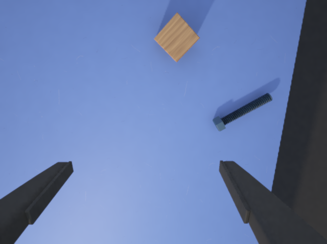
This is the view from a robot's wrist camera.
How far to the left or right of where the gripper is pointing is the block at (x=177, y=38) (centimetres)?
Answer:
That's 2.8 cm right.
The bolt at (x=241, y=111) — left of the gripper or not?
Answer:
no
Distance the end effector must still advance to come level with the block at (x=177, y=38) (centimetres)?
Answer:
Close to 19.0 cm.
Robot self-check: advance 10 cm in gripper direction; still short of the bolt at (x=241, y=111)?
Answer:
yes
